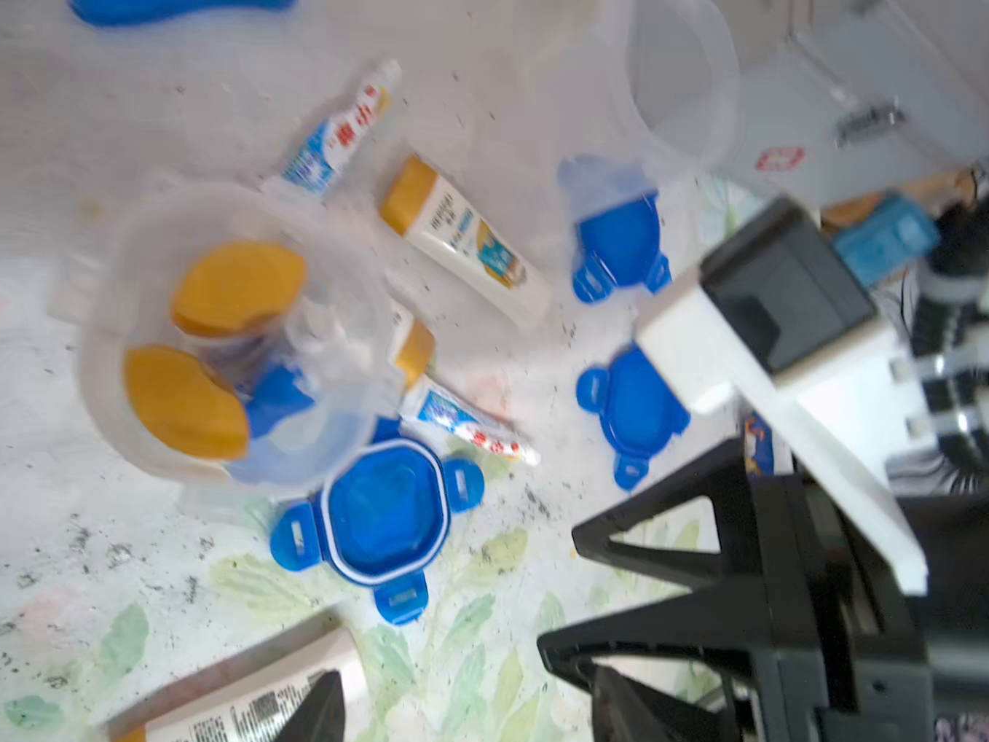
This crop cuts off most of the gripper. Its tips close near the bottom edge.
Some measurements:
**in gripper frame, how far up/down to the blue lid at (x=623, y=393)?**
down 6.4 cm

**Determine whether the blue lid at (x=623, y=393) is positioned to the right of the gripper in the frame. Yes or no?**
yes

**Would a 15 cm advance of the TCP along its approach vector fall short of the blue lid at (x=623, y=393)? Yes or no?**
yes

